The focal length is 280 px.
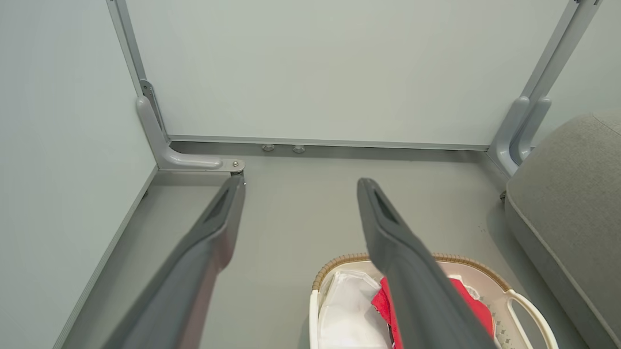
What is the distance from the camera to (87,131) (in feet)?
1.352

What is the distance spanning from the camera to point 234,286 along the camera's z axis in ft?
1.751

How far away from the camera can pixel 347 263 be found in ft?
1.424

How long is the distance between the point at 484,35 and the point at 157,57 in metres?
0.742

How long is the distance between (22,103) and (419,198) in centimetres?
79.1

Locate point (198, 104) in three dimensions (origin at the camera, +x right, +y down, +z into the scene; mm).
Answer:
(-284, -180, 697)

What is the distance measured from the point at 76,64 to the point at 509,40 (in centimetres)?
85.4

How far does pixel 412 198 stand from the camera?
29.72 inches

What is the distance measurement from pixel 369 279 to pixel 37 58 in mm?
547

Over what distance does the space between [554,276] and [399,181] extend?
380 mm

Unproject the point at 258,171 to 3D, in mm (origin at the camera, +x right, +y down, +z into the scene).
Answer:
(-145, -9, 786)

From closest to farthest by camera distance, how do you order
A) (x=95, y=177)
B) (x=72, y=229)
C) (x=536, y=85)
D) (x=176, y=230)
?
1. (x=72, y=229)
2. (x=95, y=177)
3. (x=176, y=230)
4. (x=536, y=85)

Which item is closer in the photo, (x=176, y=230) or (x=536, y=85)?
(x=176, y=230)

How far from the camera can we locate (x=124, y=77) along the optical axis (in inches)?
19.82

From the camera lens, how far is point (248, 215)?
0.667m

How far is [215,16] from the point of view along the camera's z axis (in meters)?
0.570

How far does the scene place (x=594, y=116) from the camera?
19.27 inches

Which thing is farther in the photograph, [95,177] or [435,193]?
[435,193]

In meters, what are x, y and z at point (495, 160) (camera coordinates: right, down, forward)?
(0.524, -0.041, 0.815)

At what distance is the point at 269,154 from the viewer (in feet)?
2.794

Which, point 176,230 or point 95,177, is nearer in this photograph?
point 95,177

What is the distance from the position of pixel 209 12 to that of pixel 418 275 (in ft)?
2.160

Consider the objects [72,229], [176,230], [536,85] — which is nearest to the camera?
[72,229]
